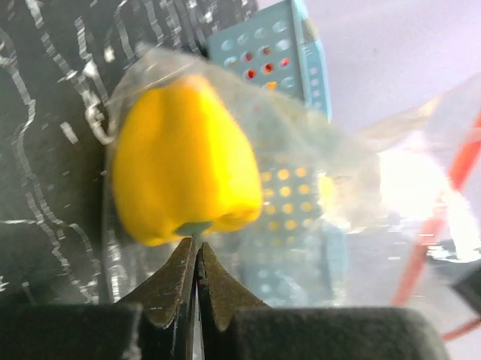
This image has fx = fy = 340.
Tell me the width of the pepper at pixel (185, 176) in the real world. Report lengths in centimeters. 6.8 cm
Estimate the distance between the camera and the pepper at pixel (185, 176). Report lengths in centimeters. 14.9 cm
